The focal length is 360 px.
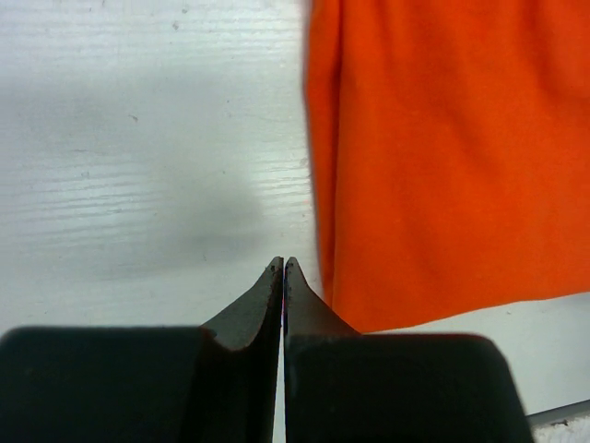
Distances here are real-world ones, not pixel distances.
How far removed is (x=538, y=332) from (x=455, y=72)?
211mm

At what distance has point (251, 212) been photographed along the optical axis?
177 mm

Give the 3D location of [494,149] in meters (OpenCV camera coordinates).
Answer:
(0.101, -0.039, 0.186)

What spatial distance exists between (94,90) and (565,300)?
0.321 metres

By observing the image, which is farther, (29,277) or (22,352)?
(29,277)

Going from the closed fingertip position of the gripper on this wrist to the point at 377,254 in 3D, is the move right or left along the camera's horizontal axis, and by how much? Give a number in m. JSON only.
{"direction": "right", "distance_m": 0.048}

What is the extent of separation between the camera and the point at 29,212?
15.2 cm

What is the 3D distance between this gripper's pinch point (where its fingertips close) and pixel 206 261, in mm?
51

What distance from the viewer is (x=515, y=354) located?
27.0cm

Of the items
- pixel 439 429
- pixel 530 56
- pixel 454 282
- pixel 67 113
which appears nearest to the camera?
pixel 439 429

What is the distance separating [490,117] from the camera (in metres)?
0.179

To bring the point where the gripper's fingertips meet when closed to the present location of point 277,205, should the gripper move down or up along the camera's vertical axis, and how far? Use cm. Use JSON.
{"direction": "up", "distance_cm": 3.4}

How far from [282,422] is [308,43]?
0.477 feet

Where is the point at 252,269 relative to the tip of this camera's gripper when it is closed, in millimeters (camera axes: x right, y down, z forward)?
(-17, -1, 40)

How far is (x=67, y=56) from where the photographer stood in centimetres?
13.6

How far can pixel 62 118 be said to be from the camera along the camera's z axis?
0.142 meters

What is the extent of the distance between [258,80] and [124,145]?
0.208 ft

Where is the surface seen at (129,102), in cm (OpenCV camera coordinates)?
(-7.0, -5.0, 14.6)

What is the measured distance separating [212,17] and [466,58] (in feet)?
0.376

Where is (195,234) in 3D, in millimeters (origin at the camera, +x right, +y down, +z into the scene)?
(-51, 5, 174)

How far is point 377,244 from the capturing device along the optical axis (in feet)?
0.619

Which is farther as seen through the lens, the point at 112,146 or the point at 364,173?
the point at 364,173

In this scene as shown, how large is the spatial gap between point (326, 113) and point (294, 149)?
2.2 centimetres

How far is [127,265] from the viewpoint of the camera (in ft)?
0.559

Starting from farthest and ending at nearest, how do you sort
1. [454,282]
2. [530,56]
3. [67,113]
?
[454,282]
[530,56]
[67,113]

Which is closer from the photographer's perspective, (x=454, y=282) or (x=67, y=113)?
(x=67, y=113)

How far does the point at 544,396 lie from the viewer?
30.0cm
